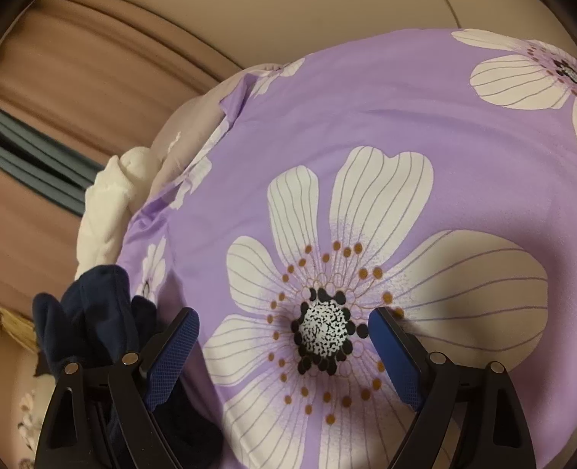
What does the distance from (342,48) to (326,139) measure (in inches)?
6.91

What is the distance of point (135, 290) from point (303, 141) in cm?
54.4

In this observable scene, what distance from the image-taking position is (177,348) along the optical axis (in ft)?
0.277

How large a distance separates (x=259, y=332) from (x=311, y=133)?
0.562 ft

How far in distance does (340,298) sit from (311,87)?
0.241 meters

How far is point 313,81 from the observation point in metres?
0.246

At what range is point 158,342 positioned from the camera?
77mm

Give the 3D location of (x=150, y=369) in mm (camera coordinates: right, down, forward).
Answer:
(-48, 46, 63)

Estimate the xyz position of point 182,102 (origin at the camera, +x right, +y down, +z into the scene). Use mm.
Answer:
(-553, -702, 1024)

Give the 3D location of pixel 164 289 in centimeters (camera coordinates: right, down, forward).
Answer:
(-19.4, 8.2, 32.8)

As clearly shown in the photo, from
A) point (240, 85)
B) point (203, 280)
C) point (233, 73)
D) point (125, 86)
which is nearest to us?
point (203, 280)

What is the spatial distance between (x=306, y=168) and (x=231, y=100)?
0.369 m

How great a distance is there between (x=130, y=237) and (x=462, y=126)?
62.7 centimetres

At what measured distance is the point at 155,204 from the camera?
1.572 ft

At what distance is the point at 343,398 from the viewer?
94 mm

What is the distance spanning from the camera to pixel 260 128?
29.5 cm

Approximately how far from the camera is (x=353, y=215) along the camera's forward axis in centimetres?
13.7

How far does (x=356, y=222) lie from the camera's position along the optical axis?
13.3 centimetres

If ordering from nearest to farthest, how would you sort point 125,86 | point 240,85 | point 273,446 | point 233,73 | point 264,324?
point 273,446
point 264,324
point 240,85
point 125,86
point 233,73

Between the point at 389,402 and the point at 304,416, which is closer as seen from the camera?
the point at 389,402

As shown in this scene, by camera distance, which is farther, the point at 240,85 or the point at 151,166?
the point at 151,166

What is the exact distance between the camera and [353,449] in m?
0.075
